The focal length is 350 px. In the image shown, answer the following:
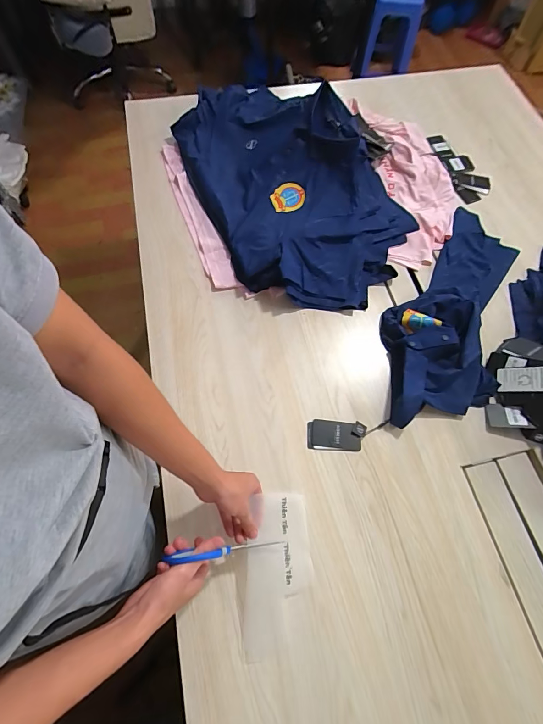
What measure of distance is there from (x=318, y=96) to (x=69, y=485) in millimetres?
866

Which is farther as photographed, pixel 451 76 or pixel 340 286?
pixel 451 76

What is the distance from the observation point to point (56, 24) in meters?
1.65

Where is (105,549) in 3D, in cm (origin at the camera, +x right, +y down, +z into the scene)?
(-18.4, 20.8, 38.9)

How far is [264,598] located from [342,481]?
21.8 cm

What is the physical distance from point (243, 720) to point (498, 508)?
0.51 m

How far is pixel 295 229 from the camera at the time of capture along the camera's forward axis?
741 millimetres

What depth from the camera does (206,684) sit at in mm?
499

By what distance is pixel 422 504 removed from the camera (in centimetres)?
59.3

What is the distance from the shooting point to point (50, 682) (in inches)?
13.34

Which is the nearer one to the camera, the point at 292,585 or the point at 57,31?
the point at 292,585

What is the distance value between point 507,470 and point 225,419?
20.59 inches

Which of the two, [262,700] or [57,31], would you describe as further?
[57,31]

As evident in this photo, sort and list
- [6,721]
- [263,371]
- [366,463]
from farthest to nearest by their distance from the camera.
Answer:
[263,371] → [366,463] → [6,721]

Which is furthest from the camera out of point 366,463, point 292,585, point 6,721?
point 366,463

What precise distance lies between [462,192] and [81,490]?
1020 millimetres

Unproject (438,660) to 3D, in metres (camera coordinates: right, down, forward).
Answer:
(0.246, 0.439, 0.515)

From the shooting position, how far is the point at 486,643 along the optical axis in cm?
52.1

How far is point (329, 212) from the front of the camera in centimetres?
75.1

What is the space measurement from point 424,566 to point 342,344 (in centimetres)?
40.9

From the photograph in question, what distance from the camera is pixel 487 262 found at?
783 mm

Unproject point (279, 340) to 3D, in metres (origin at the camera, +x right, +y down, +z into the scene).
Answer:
(0.016, -0.044, 0.721)

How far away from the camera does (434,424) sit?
0.66m
